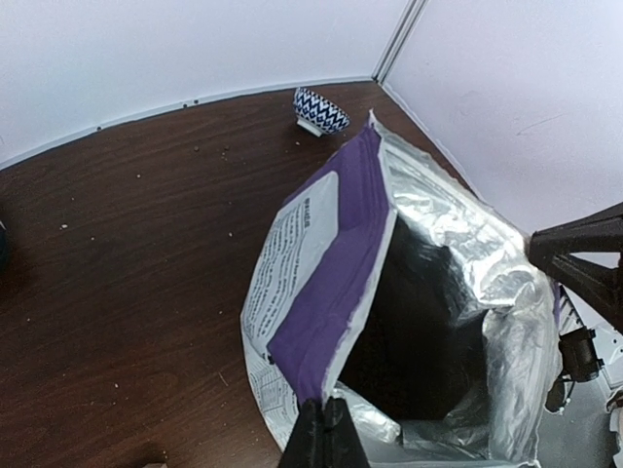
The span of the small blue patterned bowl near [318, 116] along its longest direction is 10 centimeters.
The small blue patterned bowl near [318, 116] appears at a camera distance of 52 centimeters.
